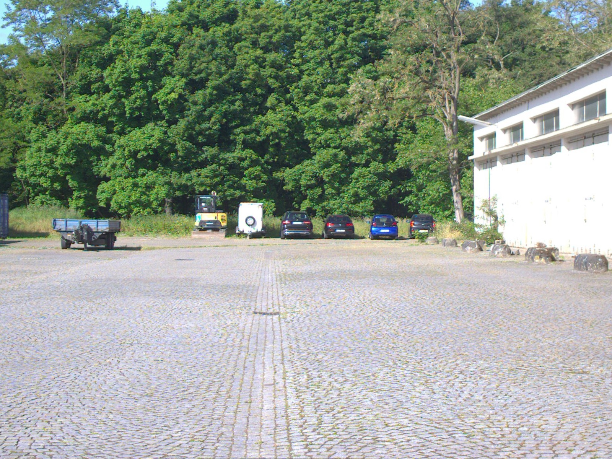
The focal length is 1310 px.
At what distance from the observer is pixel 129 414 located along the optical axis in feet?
33.1

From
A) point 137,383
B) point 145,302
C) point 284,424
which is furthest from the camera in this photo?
point 145,302

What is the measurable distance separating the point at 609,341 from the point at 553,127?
105 feet

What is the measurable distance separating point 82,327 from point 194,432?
8994 millimetres

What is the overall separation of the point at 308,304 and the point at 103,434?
13770 mm

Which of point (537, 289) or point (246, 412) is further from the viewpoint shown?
point (537, 289)

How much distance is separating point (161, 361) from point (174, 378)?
147cm

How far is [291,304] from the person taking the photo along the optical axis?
23.0 meters

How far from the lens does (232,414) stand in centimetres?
1025

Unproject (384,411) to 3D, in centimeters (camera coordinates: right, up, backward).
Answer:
(61, -140, -1017)

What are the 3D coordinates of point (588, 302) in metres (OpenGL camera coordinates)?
(4.44, -1.14, -20.71)

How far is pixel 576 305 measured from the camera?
20.2 m

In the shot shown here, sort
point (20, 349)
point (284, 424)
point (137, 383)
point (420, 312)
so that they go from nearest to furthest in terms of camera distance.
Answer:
point (284, 424) → point (137, 383) → point (20, 349) → point (420, 312)

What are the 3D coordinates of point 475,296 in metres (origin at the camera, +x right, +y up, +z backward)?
(2.96, -1.17, -23.02)

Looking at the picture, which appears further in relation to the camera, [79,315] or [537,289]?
[537,289]

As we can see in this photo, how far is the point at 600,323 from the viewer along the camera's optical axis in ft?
56.0

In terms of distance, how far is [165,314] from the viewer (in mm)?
20577

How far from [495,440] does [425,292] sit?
15690 mm

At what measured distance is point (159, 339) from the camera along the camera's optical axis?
644 inches

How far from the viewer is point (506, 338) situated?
15485 millimetres

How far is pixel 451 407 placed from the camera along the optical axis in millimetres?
10253

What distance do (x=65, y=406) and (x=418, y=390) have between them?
9.91 feet

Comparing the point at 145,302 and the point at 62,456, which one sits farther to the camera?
the point at 145,302
